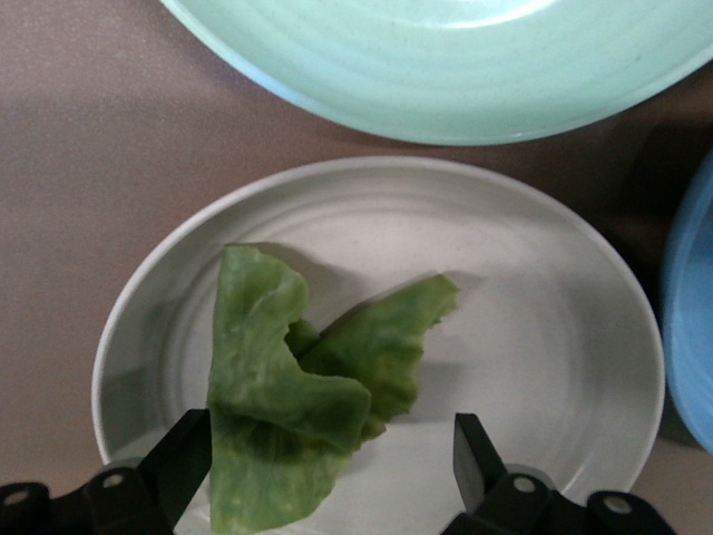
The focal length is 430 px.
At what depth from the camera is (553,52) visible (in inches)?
4.72

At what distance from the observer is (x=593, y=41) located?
11.8 cm

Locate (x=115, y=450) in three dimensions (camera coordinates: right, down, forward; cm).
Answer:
(-8.7, 6.4, 15.3)

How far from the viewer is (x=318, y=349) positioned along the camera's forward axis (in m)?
0.149

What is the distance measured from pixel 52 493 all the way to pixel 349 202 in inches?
7.43

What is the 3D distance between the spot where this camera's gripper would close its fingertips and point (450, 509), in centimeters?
7.1

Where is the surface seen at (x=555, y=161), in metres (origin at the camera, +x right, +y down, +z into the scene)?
(0.065, -0.037, 0.142)

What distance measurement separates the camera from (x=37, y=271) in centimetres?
15.2

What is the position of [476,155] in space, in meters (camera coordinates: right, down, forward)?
(0.038, -0.038, 0.141)

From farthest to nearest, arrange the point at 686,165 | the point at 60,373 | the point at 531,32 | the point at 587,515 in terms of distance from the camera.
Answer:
the point at 60,373
the point at 686,165
the point at 531,32
the point at 587,515

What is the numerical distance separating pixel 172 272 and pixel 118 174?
0.038 meters

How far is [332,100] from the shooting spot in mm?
109

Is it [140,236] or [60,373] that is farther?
[60,373]

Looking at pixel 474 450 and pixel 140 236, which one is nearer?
pixel 474 450

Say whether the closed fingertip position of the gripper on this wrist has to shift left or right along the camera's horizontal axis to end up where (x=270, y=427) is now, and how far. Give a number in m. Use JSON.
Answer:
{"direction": "left", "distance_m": 0.020}

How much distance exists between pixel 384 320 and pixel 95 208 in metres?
0.105

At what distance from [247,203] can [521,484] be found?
10.3 centimetres

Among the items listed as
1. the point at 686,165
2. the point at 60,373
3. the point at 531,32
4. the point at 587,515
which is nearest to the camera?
the point at 587,515

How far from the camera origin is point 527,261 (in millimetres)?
144

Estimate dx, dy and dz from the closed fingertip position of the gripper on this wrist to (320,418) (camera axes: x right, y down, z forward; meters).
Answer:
(-0.002, -0.018, -0.033)

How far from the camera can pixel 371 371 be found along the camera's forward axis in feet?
0.467

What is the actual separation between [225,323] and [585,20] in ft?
0.455

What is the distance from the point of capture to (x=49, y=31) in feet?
0.409

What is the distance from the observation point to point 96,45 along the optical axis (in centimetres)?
12.6

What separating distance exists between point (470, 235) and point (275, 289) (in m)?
0.065

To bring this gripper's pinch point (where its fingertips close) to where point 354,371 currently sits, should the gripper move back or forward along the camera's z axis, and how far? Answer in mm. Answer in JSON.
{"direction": "back", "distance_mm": 20}

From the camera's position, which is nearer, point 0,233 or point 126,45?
point 126,45
